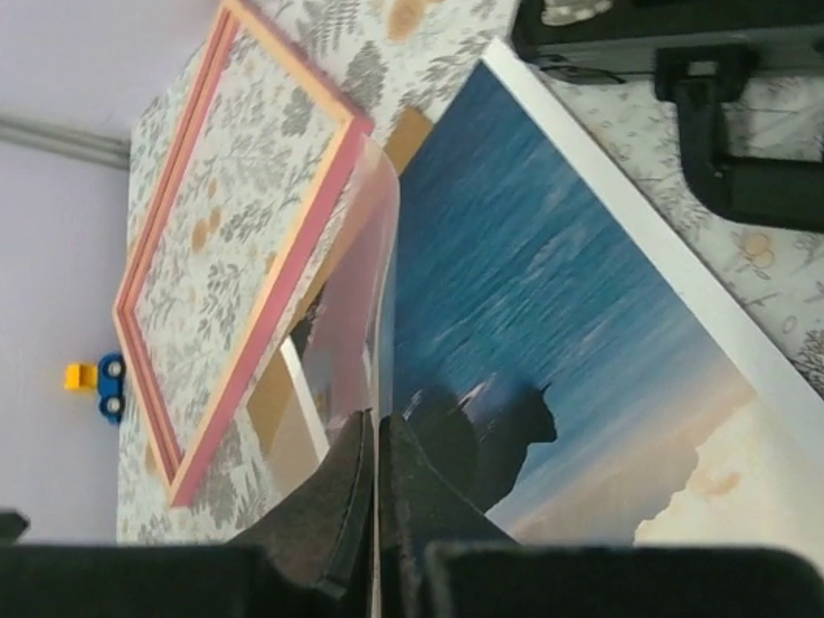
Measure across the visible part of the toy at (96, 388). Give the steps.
Actual span ≈ 7.0 cm
Edges: (65, 388), (121, 388)
Span in pixels = 121 − 65 = 56 px
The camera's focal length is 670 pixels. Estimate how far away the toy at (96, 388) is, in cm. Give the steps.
Depth = focal length × actual span ÷ span in pixels = 670 × 7.0 ÷ 56 = 83.8 cm
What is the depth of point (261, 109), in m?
0.657
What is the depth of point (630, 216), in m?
0.325
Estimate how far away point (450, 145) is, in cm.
43.1
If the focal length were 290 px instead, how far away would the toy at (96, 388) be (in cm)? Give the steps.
Depth = focal length × actual span ÷ span in pixels = 290 × 7.0 ÷ 56 = 36.2 cm
